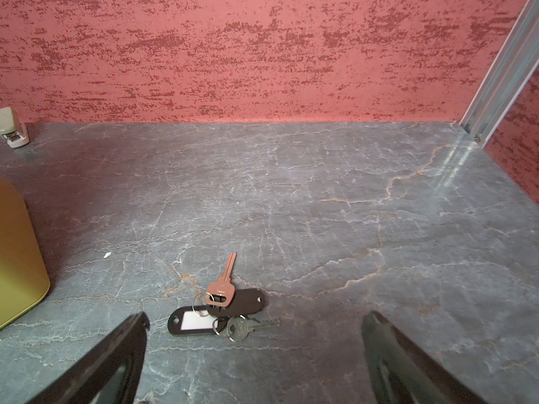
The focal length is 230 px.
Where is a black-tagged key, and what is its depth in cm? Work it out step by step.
Pixel: (185, 323)
Opposite edges: (167, 321), (227, 319)
Span in the image = sqrt((227 - 167)**2 + (321 - 319)**2) = 60 px
Real span ~ 4.9 cm
Distance = focal length * real span / span in the image = 230 * 4.9 / 60 = 18.8 cm
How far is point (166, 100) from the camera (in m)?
0.45
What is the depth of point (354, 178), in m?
0.29
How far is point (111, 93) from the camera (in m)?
0.46
